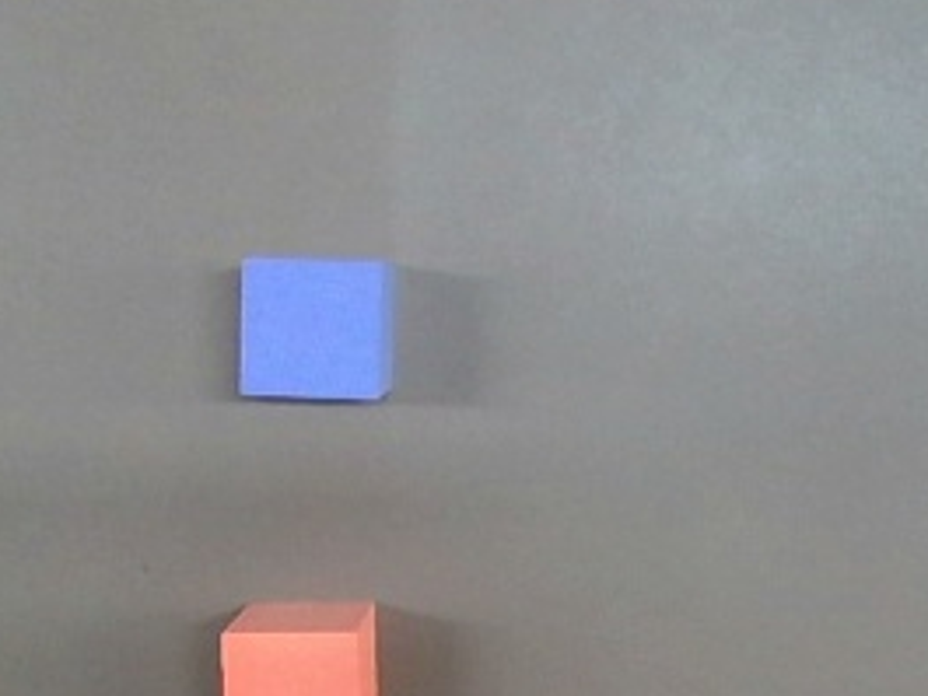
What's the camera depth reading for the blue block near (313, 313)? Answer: 58.7cm
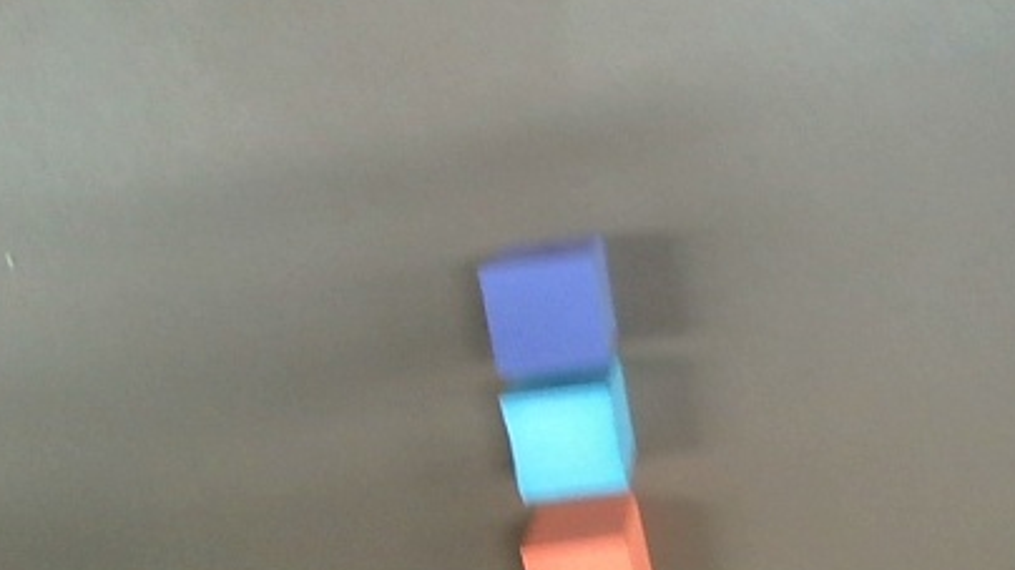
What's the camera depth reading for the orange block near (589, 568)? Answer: 55.4cm
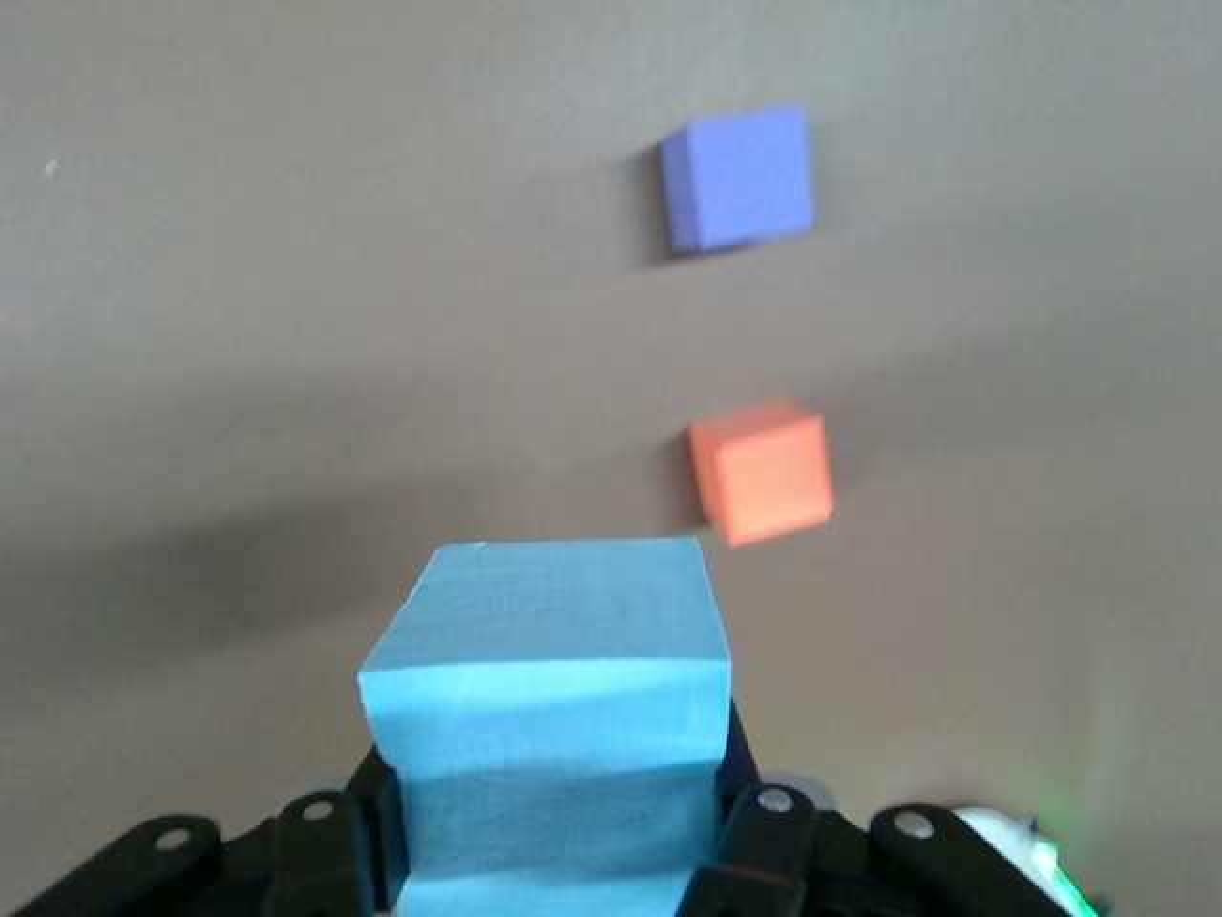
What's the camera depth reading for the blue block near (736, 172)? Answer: 36.3cm
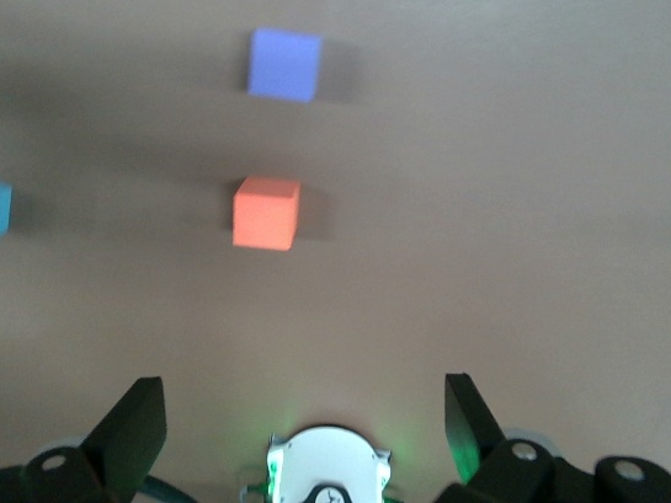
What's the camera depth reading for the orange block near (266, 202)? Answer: 50.9cm
